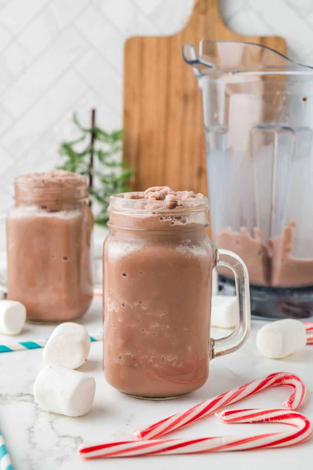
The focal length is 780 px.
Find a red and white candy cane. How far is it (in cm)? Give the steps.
Pixel: (225, 401)
Edges: (132, 434), (300, 379)
Size in the image = √((300 − 132)² + (434 − 379)²) = 177 px
True size ≈ 10.3 cm
Distance from the camera = focal length × true size ÷ size in the image = 780 × 10.3 ÷ 177 = 45.4 cm
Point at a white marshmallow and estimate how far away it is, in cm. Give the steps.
Pixel: (64, 391)
Edges: (34, 384), (94, 397)
Size in the image = √((94 − 34)² + (397 − 384)²) = 61 px
True size ≈ 3.5 cm
Distance from the camera = focal length × true size ÷ size in the image = 780 × 3.5 ÷ 61 = 44.8 cm
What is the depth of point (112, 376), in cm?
46.5
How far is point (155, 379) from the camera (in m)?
0.456
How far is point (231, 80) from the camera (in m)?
0.610
